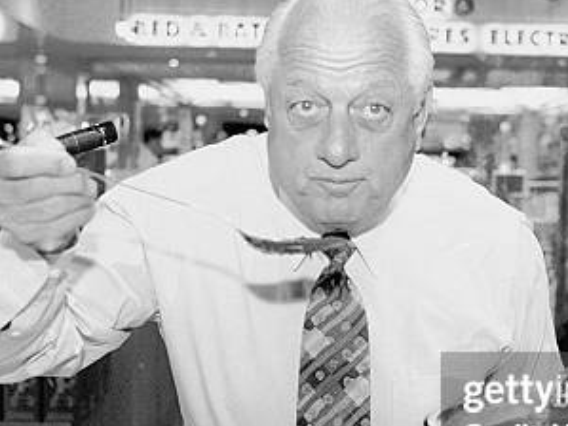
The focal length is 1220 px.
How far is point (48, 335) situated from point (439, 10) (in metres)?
10.2

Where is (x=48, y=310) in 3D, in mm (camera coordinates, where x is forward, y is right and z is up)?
(1231, -236, -99)

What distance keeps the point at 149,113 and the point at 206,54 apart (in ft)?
10.7

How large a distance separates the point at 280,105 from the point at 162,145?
1345cm

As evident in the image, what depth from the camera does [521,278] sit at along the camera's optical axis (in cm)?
167

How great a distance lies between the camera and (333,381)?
55.9 inches

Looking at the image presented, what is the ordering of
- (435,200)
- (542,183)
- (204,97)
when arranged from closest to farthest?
(435,200) → (542,183) → (204,97)

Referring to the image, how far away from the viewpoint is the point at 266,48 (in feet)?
4.20

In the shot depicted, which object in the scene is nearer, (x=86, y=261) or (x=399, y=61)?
(x=399, y=61)

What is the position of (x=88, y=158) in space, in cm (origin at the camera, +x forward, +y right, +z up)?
(530, -84, 23)

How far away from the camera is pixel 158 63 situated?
13.1 meters

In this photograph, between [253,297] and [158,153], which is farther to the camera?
[158,153]

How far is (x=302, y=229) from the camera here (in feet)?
5.22

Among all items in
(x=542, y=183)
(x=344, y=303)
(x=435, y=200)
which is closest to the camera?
(x=344, y=303)

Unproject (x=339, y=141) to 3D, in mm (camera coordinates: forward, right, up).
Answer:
(1177, 53, 68)

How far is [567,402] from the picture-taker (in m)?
1.02

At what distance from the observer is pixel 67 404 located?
140 inches

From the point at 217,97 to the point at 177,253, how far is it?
43.0 feet

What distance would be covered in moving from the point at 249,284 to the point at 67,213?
1.78ft

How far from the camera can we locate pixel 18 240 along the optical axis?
1.16 meters

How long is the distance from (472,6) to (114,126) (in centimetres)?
1057

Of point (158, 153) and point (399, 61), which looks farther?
point (158, 153)

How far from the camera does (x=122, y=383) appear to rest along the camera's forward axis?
3.76 m
